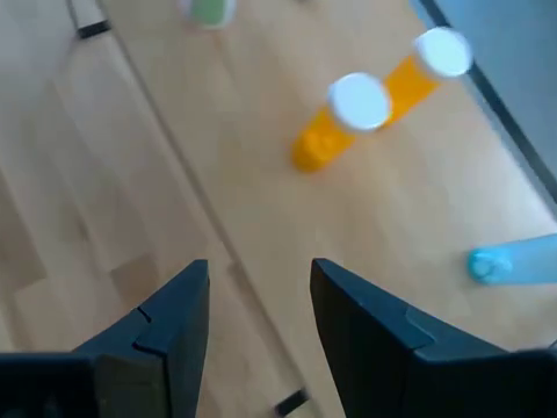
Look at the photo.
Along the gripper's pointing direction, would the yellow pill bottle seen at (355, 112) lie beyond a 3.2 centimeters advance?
Yes
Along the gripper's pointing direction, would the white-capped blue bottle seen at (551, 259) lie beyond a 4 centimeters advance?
Yes
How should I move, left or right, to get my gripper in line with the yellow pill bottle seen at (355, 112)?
Right
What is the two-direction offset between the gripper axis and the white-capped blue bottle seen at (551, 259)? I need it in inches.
Right 5 inches and down 1 inch
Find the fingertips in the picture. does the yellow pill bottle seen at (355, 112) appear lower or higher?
Higher
